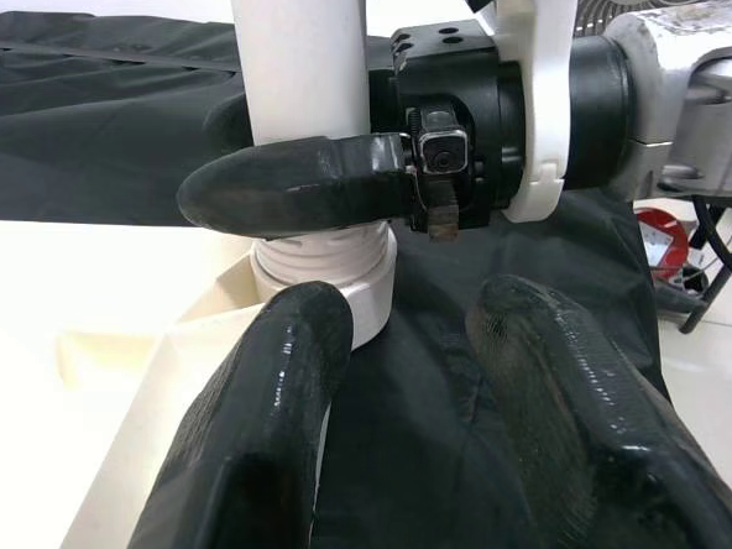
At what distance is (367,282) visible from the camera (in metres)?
0.177

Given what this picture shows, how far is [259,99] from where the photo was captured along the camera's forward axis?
5.47 inches

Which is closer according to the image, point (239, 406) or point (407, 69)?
point (239, 406)

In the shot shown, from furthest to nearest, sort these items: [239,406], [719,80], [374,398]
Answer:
[374,398] → [719,80] → [239,406]

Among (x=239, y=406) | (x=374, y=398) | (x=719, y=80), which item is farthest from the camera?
(x=374, y=398)

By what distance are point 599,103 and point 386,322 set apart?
0.108m

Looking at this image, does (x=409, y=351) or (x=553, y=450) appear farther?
(x=409, y=351)

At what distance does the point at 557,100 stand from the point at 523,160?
1.7 cm

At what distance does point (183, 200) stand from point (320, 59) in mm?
53

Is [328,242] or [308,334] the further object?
[328,242]

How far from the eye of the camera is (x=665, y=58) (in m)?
0.126

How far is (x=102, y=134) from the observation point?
0.291m

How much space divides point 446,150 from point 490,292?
4.7 centimetres

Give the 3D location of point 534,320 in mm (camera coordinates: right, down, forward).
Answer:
(25, 7, 74)

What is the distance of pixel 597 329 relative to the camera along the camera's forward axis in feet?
0.231

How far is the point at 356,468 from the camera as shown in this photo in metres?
0.162

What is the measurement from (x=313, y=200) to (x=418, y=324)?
93mm

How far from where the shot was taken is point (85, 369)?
19.1cm

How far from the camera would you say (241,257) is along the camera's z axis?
0.628 ft

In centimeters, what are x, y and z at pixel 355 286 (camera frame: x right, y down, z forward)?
(-0.3, 0.4, 17.5)

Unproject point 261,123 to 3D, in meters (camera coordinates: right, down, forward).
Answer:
(-0.030, -0.043, 0.144)

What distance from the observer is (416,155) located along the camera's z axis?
0.128 metres

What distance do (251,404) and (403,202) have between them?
0.274 ft
